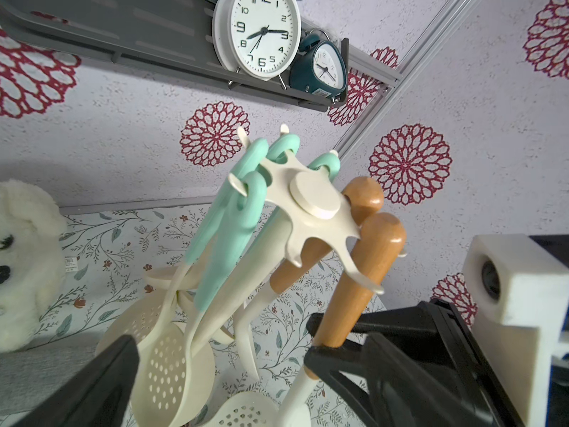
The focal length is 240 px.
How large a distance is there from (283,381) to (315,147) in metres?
0.588

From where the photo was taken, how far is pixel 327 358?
15.0 centimetres

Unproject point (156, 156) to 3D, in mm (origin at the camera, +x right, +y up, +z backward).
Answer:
(-269, 112, -470)

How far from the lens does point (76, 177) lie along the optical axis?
0.409m

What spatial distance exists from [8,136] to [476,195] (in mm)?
915

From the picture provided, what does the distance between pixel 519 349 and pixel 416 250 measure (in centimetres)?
65.4

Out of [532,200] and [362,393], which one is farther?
[532,200]

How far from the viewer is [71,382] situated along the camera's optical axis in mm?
62

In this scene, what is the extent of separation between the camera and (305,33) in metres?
0.409

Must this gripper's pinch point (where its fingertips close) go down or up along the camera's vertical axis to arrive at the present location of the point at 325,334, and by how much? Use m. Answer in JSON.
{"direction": "down", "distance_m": 0.021}

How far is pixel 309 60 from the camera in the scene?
388 mm

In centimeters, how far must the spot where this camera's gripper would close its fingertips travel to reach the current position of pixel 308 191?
6.9

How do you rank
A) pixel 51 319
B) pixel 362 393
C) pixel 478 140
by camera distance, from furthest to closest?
pixel 478 140 > pixel 51 319 > pixel 362 393

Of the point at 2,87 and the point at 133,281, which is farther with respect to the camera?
the point at 133,281

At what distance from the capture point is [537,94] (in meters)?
0.531

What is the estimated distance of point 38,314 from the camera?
0.304m

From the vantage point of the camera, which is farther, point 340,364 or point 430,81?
point 430,81

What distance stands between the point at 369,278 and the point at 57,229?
1.119 ft

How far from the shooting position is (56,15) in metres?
0.196

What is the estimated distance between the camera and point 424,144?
26.83 inches

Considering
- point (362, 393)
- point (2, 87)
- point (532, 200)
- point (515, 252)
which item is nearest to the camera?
point (515, 252)

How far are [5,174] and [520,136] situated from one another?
38.21 inches

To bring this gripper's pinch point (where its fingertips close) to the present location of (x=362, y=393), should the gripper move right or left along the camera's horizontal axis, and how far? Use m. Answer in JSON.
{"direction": "right", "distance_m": 0.056}

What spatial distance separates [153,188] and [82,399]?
542 millimetres

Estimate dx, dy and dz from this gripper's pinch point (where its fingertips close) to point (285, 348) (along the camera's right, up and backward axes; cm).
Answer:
(1.0, -20.6, -39.4)

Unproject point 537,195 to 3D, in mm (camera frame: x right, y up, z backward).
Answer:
(507, 35, -550)

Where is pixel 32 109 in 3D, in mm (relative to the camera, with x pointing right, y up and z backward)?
(-364, 141, -300)
